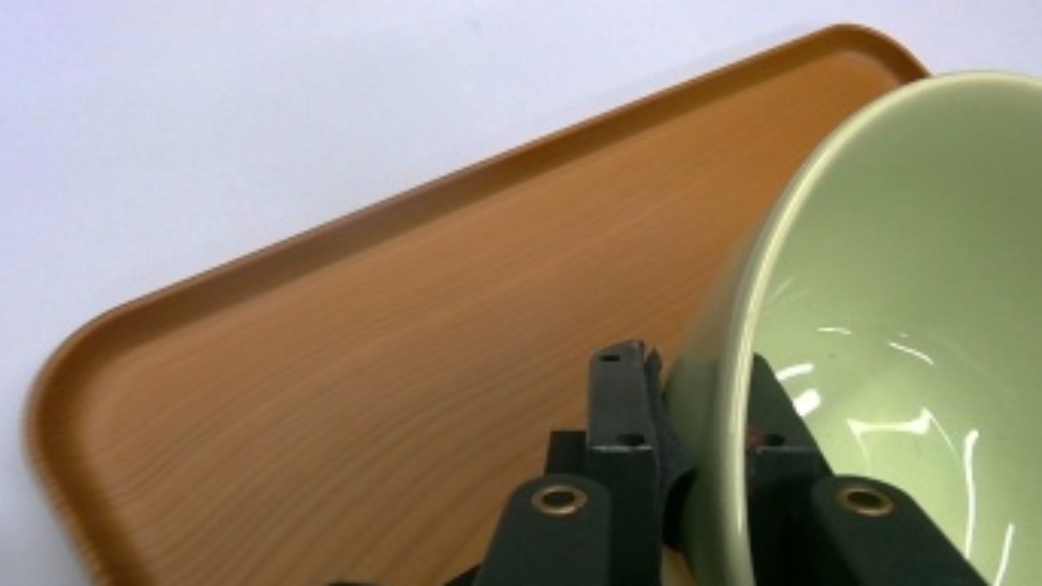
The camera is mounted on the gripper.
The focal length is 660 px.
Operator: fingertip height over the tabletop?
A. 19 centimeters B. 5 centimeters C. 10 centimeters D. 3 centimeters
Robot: C. 10 centimeters
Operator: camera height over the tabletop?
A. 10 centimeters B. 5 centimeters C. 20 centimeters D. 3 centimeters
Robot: C. 20 centimeters
